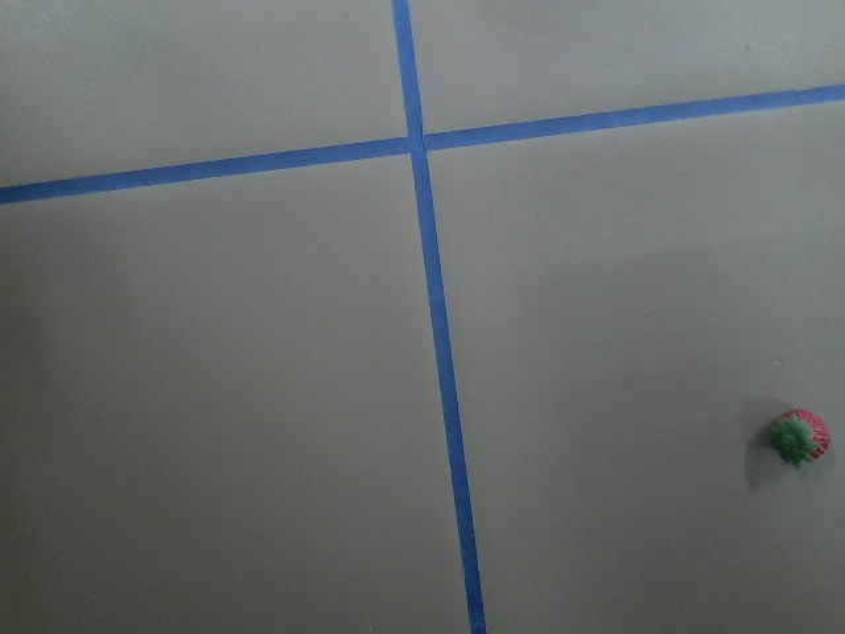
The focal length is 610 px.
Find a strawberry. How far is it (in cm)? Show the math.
Location: (799, 429)
Edge pixels: (788, 412), (811, 459)
Size in the image = sqrt((811 - 788)^2 + (459 - 412)^2) = 52 px
Real size ≈ 2.9 cm
Distance from the camera = focal length * real size / size in the image = 610 * 2.9 / 52 = 34.0 cm
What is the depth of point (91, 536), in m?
0.377
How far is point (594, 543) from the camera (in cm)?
38.3
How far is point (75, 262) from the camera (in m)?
0.370
